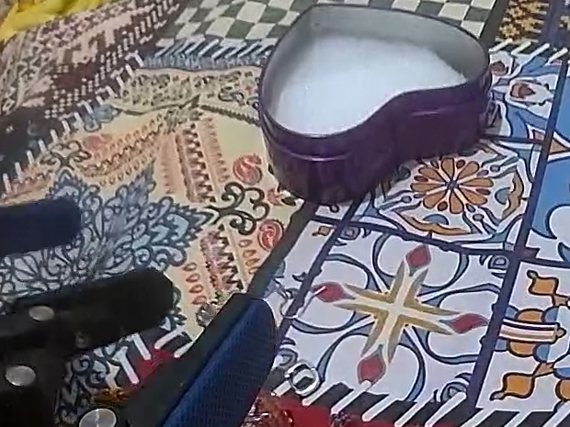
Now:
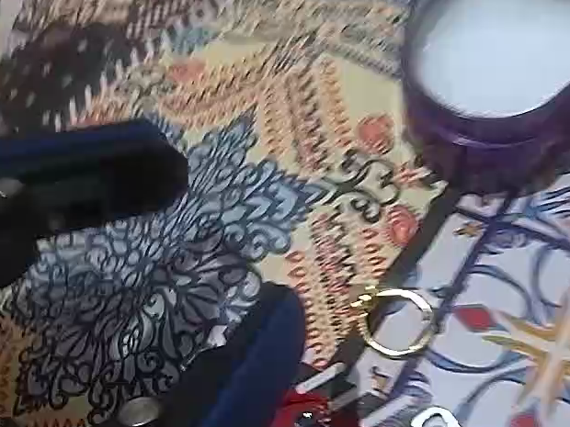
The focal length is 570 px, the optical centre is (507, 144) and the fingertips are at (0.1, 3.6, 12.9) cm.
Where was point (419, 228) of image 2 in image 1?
[284, 234]
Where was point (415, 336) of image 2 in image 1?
[282, 311]
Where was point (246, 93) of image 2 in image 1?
[146, 152]
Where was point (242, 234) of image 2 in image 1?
[148, 255]
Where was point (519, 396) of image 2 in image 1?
[366, 345]
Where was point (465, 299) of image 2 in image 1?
[320, 280]
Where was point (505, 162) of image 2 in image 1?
[349, 177]
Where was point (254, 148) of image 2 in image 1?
[154, 191]
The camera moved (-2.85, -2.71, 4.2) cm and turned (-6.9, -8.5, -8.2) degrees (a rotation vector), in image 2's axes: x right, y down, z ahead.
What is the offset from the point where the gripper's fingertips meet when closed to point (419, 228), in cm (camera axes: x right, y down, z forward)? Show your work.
Match in image 1: (284, 234)
Lens distortion: significant, but it mostly cancels in the depth
Corrected for the turn = (284, 234) rotated by (6.9, 8.5, 8.2) degrees = (373, 137)
Shift in y = 137 - 228 = -91 px
Pixels from centre = 137 - 144 = -7 px
Depth = (focal length × move down - pixels from centre × move ahead) / shift = (570 × (-2.71) - (-7) × 4.2) / (-91) = (-1544.7 - (-29.4)) / (-91) = -1515.3 / (-91) = 16.7 cm
Right of the camera = (x - centre x) × depth / focal length = (419 - 507) × 16.7 / 570 = -2.6 cm
Down from the camera = (y - centre y) × depth / focal length = (228 - 144) × 16.7 / 570 = 2.5 cm
Offset = (right, down, depth) - fingertips = (-2.6, 2.5, 16.7) - (0.1, 3.6, 12.9) = (-2.7, -1.1, 3.8) cm
Between the fingers? no
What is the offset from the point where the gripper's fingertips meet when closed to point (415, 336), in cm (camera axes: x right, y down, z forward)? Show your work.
Match in image 1: (282, 311)
Lens distortion: significant, but it mostly cancels in the depth
Corrected for the turn = (282, 311) rotated by (6.9, 8.5, 8.2) degrees = (364, 207)
Shift in y = 207 - 336 = -129 px
Pixels from centre = 207 - 144 = 63 px
Depth = (focal length × move down - pixels from centre × move ahead) / shift = (570 × (-2.71) - 63 × 4.2) / (-129) = (-1544.7 - 264.6) / (-129) = -1809.3 / (-129) = 14.0 cm
Right of the camera ≈ -2.4 cm
Down from the camera ≈ 5.0 cm
Offset = (right, down, depth) - fingertips = (-2.4, 5.0, 14.0) - (0.1, 3.6, 12.9) = (-2.5, 1.4, 1.1) cm
Between the fingers? maybe
